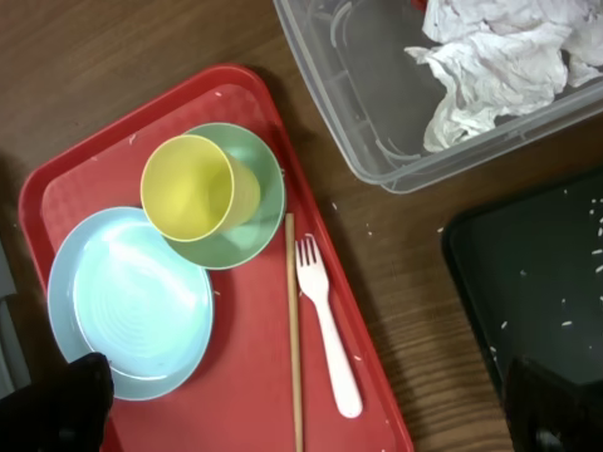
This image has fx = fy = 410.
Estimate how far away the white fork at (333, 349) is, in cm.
35.2
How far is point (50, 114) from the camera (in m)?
0.435
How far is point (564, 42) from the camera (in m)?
0.285
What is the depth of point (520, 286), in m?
0.321
